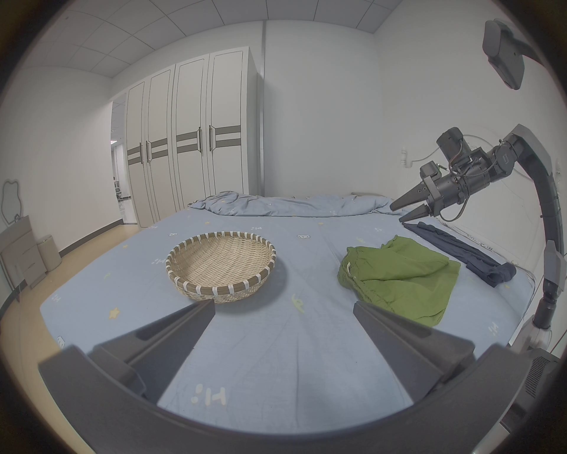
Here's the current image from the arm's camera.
depth of point (417, 170)
[A] 71 in [B] 40 in
Answer: [B] 40 in
Is point (273, 348) farther from the camera than point (305, 316)?
[A] Yes [B] No
Answer: [B] No
Depth reading at point (239, 330)?
[A] 21 in [B] 10 in
Answer: [B] 10 in
